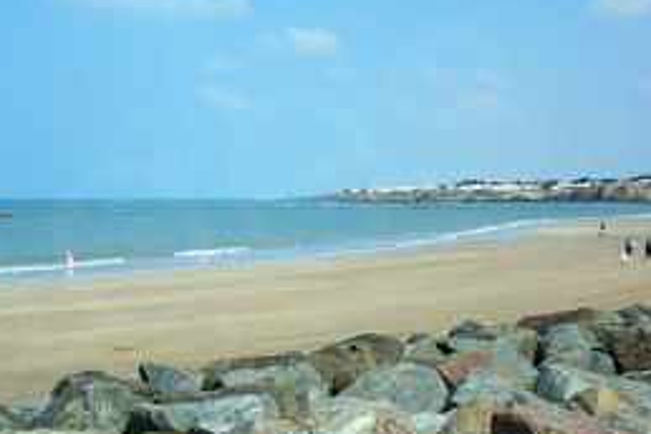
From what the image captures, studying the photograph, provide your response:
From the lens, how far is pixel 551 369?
8.83 metres

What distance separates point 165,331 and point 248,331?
1.55 metres

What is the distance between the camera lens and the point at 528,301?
22.8 m

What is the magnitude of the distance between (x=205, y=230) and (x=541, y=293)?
5181 cm

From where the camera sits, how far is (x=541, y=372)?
29.8ft

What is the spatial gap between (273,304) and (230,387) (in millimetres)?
14177

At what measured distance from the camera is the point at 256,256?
1707 inches

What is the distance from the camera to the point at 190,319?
20.5 meters

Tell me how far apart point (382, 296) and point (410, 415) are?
16370 millimetres

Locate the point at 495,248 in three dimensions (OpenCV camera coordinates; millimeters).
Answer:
(7290, 1366, 45081)

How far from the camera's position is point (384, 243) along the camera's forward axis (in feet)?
173

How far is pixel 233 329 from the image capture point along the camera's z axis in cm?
1879

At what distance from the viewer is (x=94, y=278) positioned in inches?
1224

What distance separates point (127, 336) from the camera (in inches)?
711

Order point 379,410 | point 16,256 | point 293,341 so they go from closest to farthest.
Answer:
point 379,410
point 293,341
point 16,256

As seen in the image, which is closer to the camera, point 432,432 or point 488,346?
point 432,432

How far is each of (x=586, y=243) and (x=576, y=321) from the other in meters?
36.0

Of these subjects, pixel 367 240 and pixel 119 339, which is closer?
pixel 119 339

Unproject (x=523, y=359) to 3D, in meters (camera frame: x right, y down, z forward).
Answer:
(2.12, 1.53, 11.27)

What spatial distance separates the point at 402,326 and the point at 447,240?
35533 millimetres

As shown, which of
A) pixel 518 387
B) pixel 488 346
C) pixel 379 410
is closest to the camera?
pixel 379 410

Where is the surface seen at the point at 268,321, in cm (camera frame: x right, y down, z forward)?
(-109, 201, 1989)
